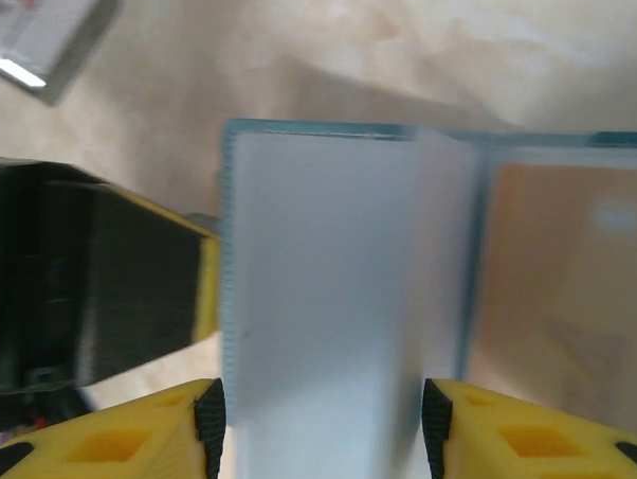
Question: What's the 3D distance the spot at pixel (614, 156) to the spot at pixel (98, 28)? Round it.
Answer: About 15 centimeters

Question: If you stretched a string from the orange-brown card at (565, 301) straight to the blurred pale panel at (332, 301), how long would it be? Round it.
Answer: About 6 centimeters

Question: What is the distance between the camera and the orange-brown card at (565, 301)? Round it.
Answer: About 11 centimeters

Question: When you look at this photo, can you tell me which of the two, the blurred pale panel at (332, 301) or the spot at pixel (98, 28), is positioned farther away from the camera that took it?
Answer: The spot at pixel (98, 28)

